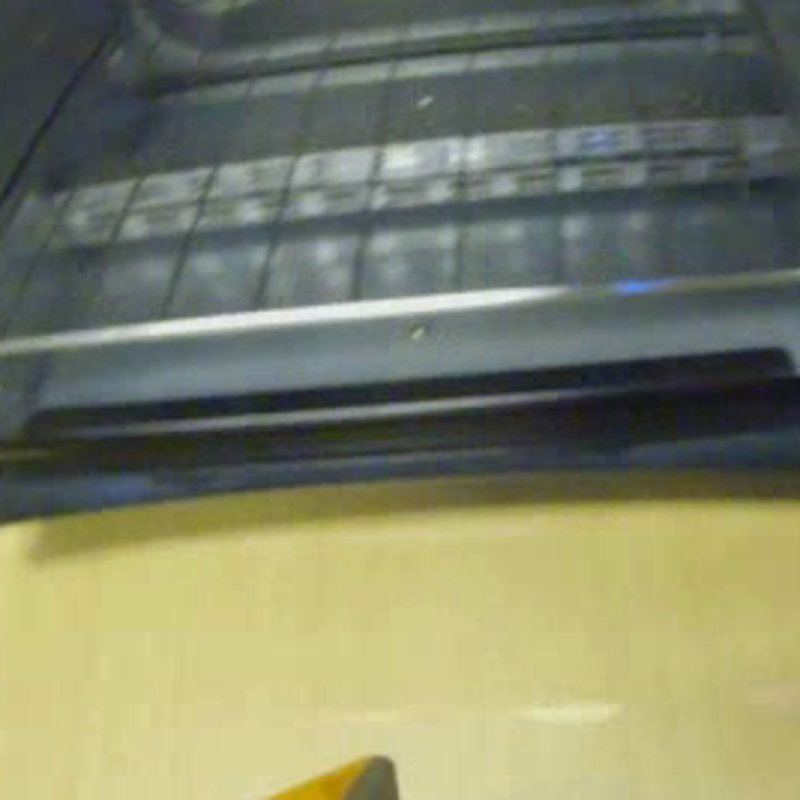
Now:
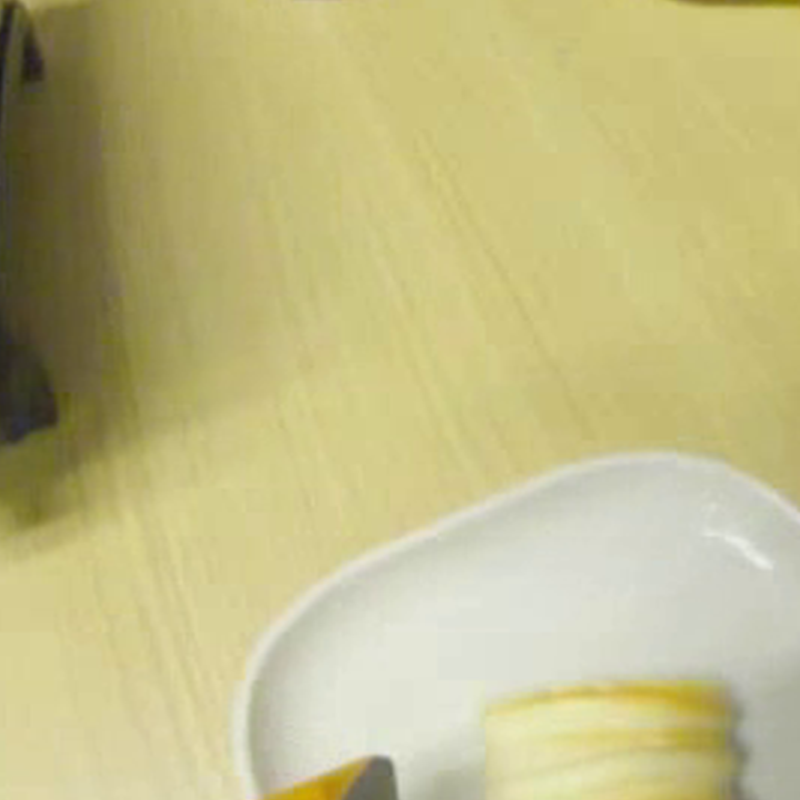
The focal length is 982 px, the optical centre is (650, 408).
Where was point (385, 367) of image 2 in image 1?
out of view
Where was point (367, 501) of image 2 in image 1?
out of view
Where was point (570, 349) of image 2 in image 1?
out of view
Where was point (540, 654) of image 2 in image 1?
out of view
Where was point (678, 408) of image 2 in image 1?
out of view
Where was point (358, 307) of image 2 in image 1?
out of view
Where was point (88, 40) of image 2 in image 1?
out of view
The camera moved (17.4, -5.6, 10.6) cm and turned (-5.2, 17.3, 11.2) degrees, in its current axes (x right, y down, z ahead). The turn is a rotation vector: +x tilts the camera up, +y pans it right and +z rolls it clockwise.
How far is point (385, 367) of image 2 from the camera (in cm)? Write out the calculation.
Match in image 1: out of view, so can't triangulate
Depth by eye ≈ 24.3 cm
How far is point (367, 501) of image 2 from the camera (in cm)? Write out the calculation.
Match in image 1: out of view, so can't triangulate
Depth by eye ≈ 22.2 cm
